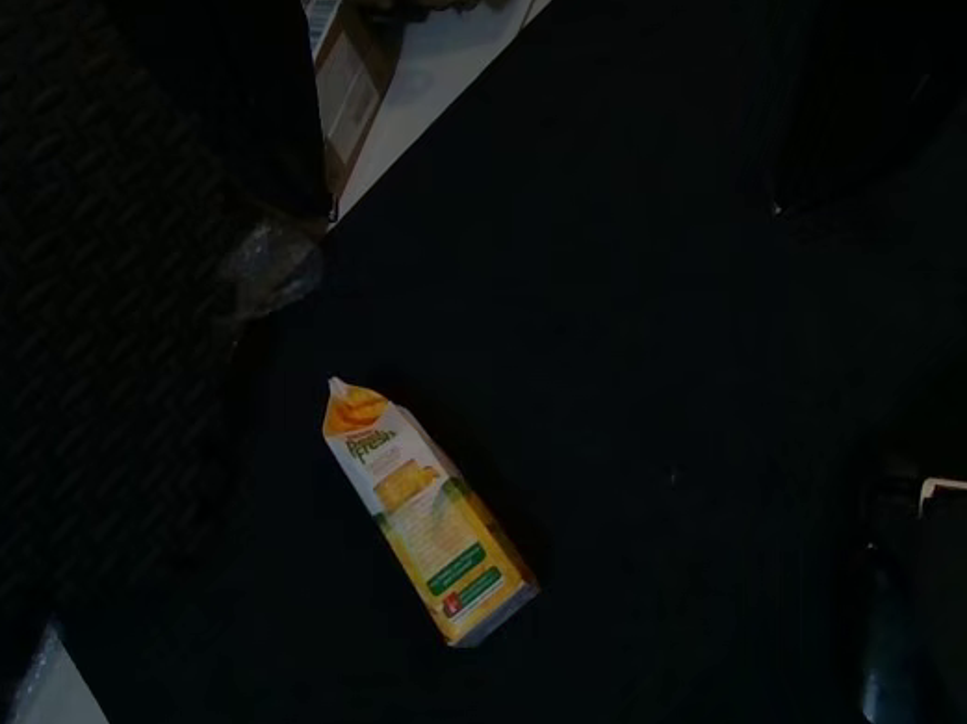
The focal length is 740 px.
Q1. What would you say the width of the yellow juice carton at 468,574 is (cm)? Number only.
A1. 6.9

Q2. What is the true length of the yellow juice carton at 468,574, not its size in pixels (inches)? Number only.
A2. 8.5

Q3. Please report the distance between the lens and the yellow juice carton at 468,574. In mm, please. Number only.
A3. 523

